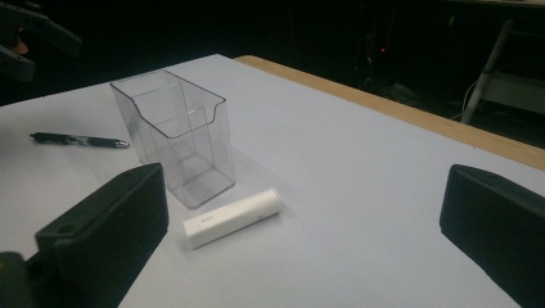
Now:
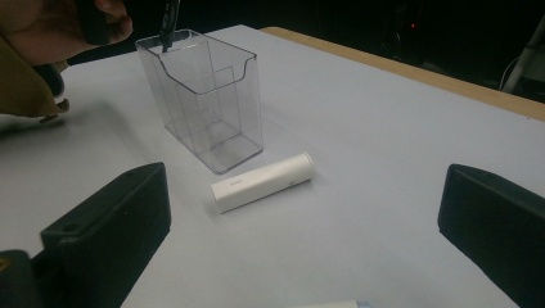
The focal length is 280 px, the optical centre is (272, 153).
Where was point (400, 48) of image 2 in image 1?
[372, 70]
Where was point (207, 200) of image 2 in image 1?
[179, 237]
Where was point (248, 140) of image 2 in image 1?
[221, 174]
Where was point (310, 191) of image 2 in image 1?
[278, 224]
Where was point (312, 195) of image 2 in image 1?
[280, 228]
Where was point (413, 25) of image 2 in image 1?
[383, 49]
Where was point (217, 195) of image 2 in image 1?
[189, 232]
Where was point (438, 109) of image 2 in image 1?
[397, 140]
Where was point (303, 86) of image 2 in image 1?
[275, 118]
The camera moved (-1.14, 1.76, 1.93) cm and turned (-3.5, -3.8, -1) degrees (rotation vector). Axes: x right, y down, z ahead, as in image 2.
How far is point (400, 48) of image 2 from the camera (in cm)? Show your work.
Match in image 1: (372, 70)
Lens distortion: small
Corrected for the turn = (372, 70) rotated by (3.5, 3.8, 1) degrees = (397, 51)
Shift in x = 397 − 400 = -3 px, too small to triangulate
Depth by eye ≈ 187.9 cm
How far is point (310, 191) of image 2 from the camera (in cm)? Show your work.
Match in image 1: (278, 224)
Lens distortion: small
Corrected for the turn = (278, 224) rotated by (3.5, 3.8, 1) degrees = (295, 207)
Shift in y = 207 − 191 = 16 px
Pixels from centre = 207 − 153 = 54 px
Depth = (focal length × move down − pixels from centre × move ahead) ÷ shift = (280 × 1.76 − 54 × 1.93) ÷ 16 = (492.8 − 104.22) ÷ 16 = 388.58 ÷ 16 = 24.3 cm
